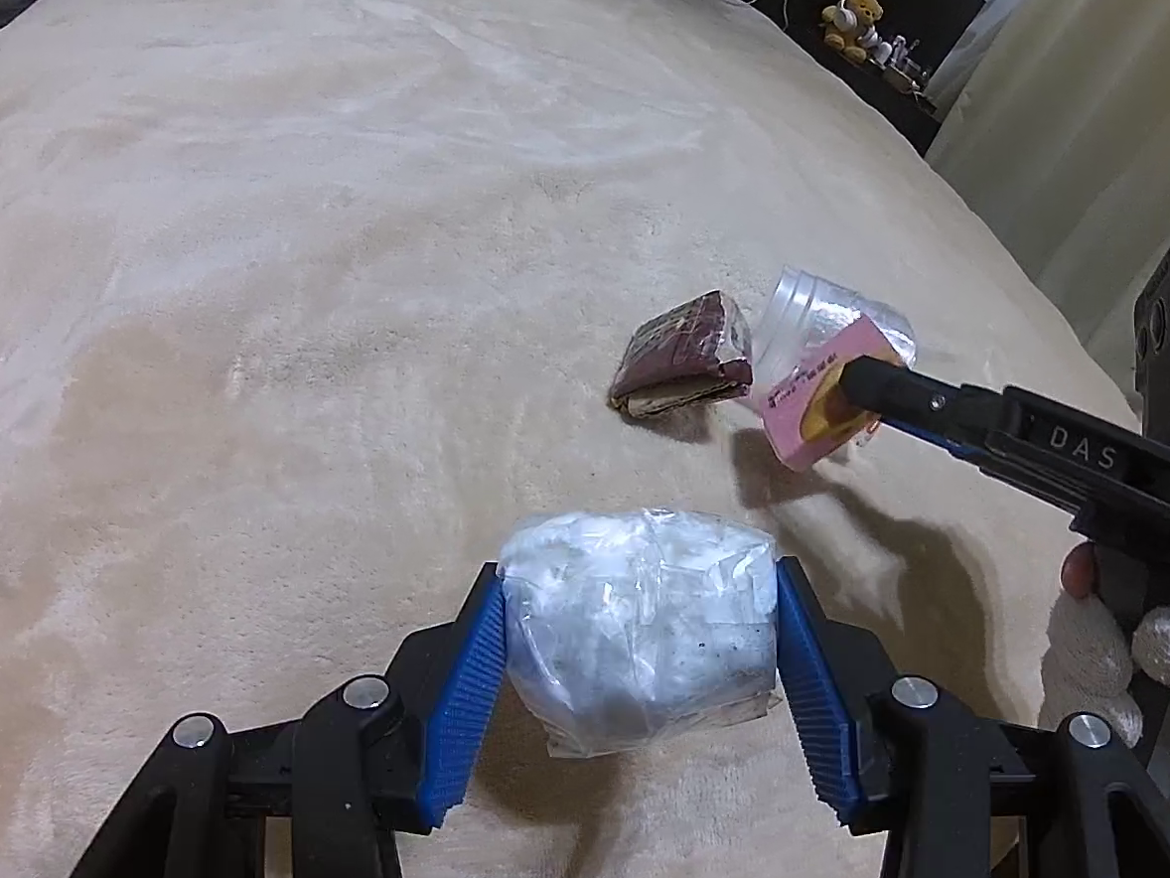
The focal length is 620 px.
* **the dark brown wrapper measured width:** 57 mm
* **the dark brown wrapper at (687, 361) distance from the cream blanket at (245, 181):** 218 mm
